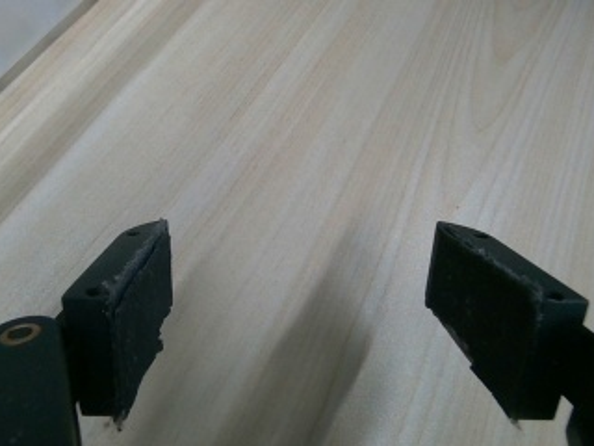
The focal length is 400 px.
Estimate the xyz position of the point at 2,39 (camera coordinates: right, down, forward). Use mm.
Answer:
(-87, -54, 111)

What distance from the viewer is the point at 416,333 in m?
0.13

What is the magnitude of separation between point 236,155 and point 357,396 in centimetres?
8.4

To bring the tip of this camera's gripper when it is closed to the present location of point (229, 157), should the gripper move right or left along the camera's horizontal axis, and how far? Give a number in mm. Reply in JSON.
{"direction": "left", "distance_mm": 24}

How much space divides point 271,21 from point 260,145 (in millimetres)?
59

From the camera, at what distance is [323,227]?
133 mm

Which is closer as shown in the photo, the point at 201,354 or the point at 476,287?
the point at 476,287

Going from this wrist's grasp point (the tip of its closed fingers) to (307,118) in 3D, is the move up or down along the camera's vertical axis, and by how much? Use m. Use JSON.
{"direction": "up", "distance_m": 0.045}

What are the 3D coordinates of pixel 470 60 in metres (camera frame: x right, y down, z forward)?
(0.075, -0.070, 0.179)

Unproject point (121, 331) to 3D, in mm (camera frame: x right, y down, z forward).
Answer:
(-29, 18, 63)

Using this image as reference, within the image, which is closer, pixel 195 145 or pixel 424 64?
pixel 195 145

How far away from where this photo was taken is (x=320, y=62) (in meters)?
0.16

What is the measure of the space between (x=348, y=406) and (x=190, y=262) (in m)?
0.06

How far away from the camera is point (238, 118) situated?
0.14 meters

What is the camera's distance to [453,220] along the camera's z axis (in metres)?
0.15

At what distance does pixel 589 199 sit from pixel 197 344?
158 millimetres

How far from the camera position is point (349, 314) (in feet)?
0.41

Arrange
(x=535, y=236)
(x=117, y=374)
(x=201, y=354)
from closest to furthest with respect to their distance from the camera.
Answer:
(x=117, y=374) < (x=201, y=354) < (x=535, y=236)

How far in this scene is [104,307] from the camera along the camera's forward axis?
60 mm

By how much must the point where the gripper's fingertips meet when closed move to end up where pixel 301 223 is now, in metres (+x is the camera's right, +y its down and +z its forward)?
(0.000, -0.006, 0.019)

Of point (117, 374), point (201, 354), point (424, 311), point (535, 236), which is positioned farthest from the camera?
point (535, 236)

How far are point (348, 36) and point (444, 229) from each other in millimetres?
114

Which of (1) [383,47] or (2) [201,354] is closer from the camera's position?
(2) [201,354]

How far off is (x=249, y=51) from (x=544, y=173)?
12.5 centimetres

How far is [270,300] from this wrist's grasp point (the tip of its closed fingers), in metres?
0.02

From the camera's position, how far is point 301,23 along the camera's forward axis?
0.16 meters

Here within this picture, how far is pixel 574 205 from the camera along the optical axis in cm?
16.3
